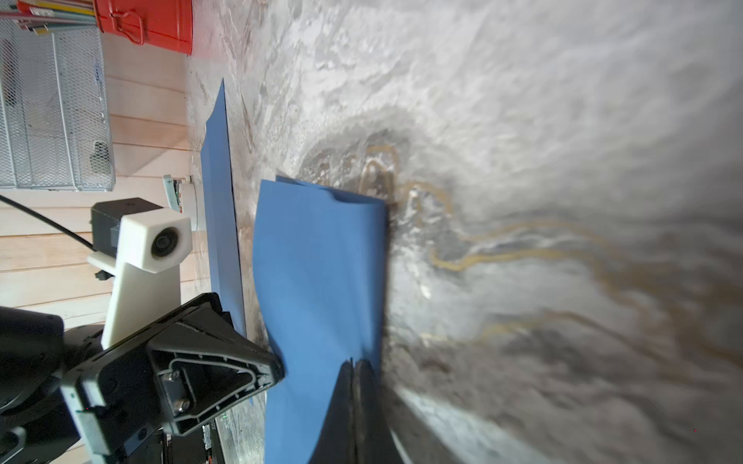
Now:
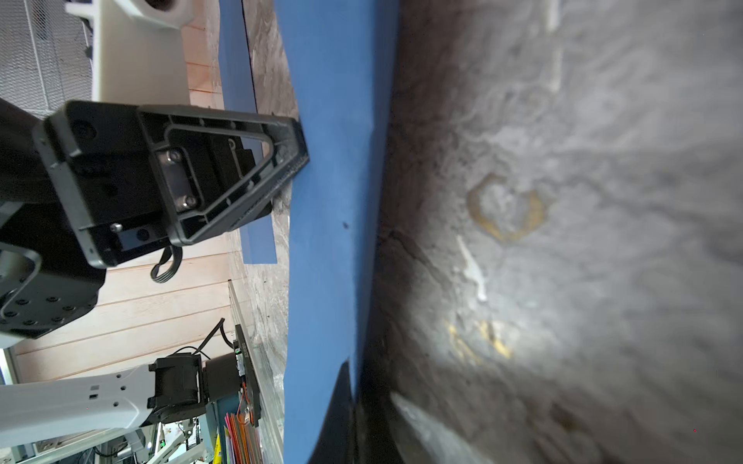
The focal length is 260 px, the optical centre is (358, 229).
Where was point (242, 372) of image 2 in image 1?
[208, 446]
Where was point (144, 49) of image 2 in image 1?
[155, 290]
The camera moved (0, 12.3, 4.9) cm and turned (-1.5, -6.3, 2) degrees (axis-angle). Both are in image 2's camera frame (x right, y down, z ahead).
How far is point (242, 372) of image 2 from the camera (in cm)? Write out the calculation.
Match in image 1: (208, 446)
Lens distortion: small, but non-square pixels can throw off triangulation
Depth by eye ≈ 44.7 cm
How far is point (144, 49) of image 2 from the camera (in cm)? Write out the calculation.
Match in image 1: (155, 290)
Lens distortion: small, but non-square pixels can throw off triangulation
Depth by eye ≈ 13.4 cm
